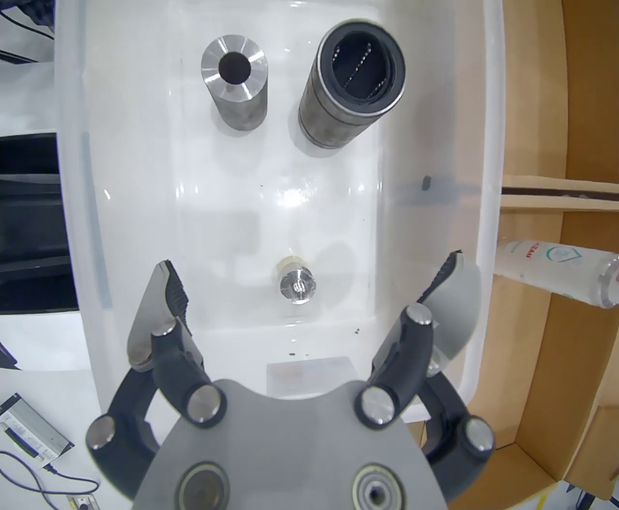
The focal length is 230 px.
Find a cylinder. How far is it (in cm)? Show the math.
Position in the image: (235, 66)
Endpoints: (204, 82), (267, 82)
Size in the image = 267 - 204 = 63 px
Real size ≈ 3.5 cm
Distance = focal length × real size / size in the image = 230 × 3.5 / 63 = 12.8 cm
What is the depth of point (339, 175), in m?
0.196
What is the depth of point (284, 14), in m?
0.171
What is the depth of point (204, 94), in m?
0.174
